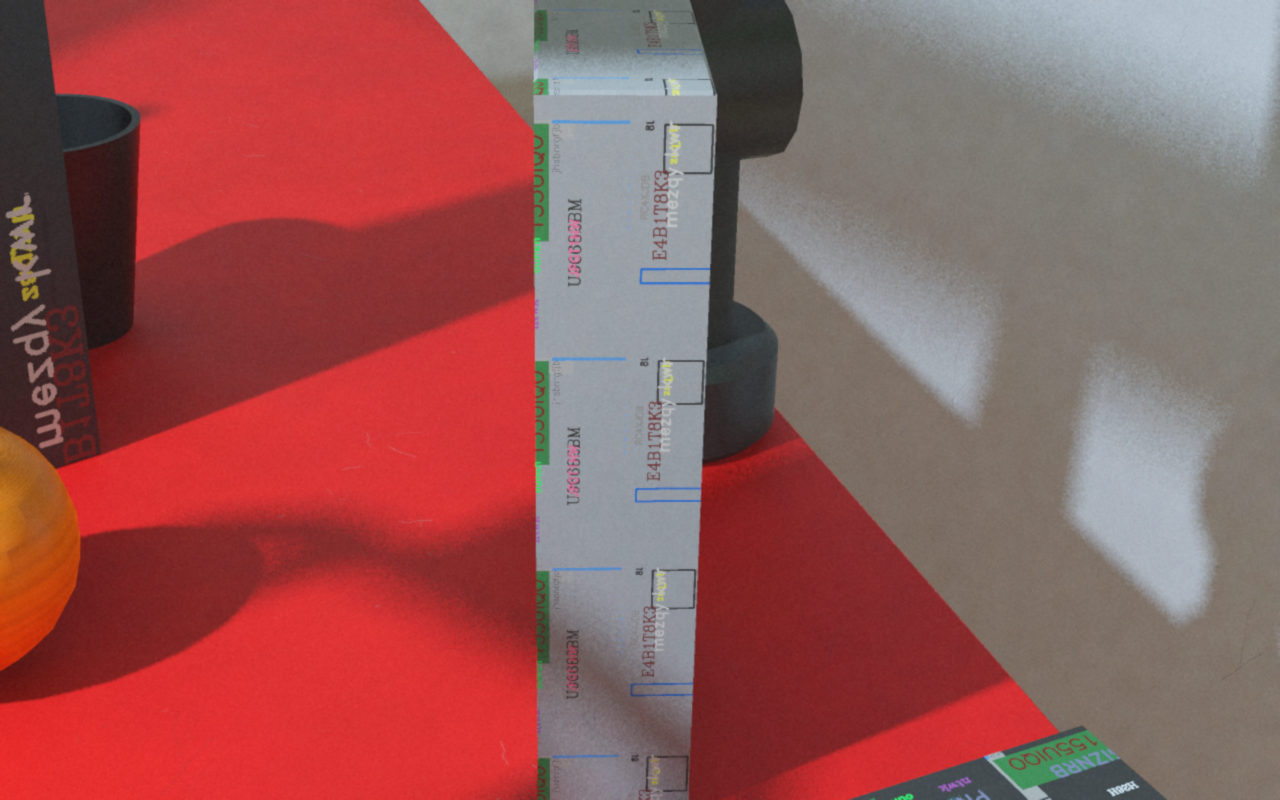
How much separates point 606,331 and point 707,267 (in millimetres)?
25

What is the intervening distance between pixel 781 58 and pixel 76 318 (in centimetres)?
23.4

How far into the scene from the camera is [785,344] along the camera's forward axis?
157.5 cm

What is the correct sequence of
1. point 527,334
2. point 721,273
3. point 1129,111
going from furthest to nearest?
point 1129,111 → point 527,334 → point 721,273

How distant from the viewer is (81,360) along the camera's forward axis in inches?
22.93

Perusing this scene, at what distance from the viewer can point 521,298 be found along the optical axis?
72.0 cm

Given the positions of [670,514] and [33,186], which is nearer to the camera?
[670,514]

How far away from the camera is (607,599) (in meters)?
0.417

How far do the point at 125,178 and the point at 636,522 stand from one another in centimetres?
32.2

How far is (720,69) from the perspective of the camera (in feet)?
1.806

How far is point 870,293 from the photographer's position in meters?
1.398

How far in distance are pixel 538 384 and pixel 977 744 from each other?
0.537 ft

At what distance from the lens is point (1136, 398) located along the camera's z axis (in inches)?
42.04

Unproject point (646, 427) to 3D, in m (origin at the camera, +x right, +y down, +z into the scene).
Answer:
(0.001, 0.006, 0.397)

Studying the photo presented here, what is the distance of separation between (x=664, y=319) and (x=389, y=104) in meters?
0.581

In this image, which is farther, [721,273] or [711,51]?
[721,273]

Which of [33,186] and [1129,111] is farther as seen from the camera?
[1129,111]

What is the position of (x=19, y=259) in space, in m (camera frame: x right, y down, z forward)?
(-0.188, -0.043, 0.556)

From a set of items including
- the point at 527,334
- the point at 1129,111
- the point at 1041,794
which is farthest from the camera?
the point at 1129,111

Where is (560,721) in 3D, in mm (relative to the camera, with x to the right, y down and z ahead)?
(-19, 76, 432)

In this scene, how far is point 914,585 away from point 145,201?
42.4 cm

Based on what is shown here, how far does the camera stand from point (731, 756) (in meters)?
0.466

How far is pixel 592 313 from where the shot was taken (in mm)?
384
